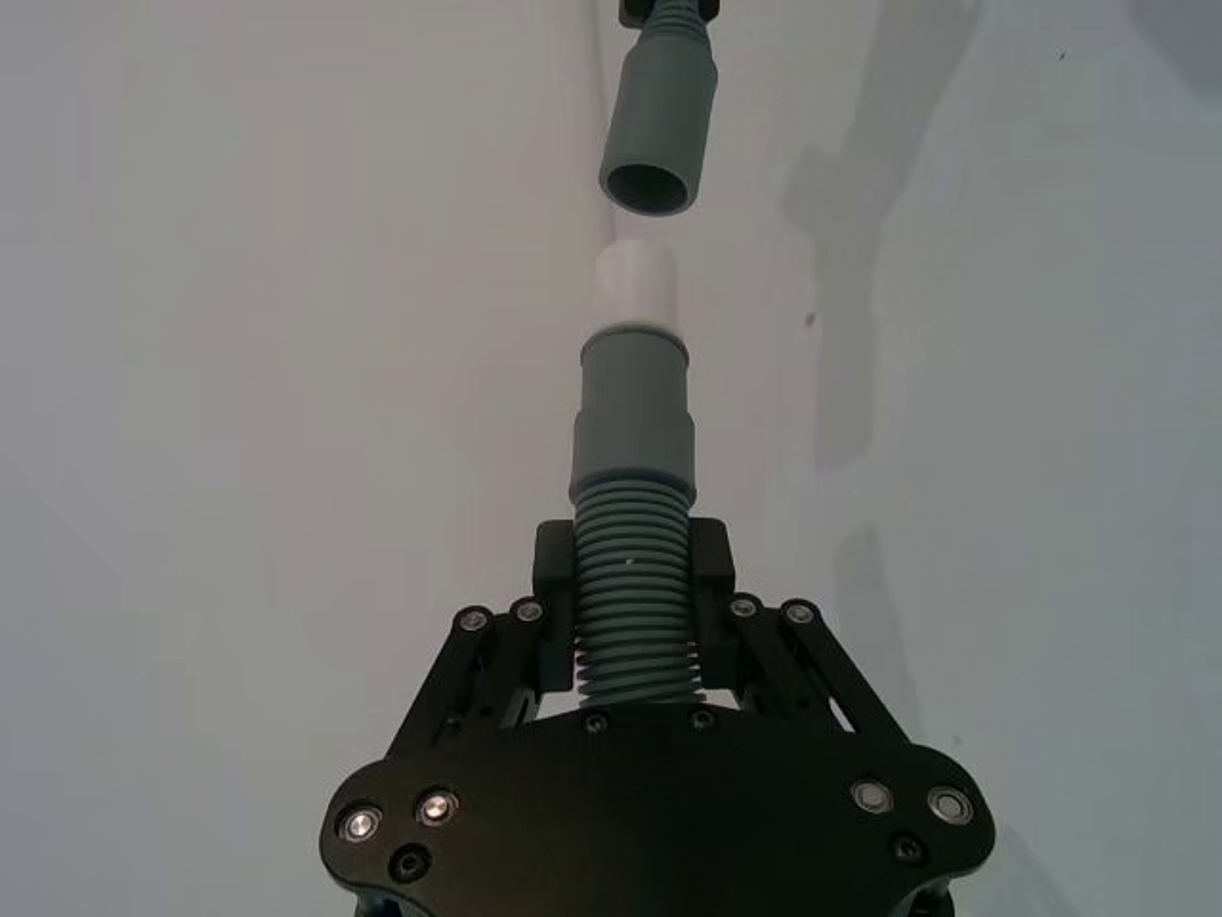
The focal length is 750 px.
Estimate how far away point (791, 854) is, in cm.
9.4
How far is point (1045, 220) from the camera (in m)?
0.19
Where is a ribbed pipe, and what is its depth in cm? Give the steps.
Location: (634, 602)
Opposite edges: (580, 593), (688, 588)
Apparent span = sqrt((688 - 580)**2 + (593 - 588)**2) = 108 px
Physical span ~ 2.2 cm
Depth = focal length * physical span / apparent span = 750 * 2.2 / 108 = 15.3 cm
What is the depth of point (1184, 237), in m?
0.16
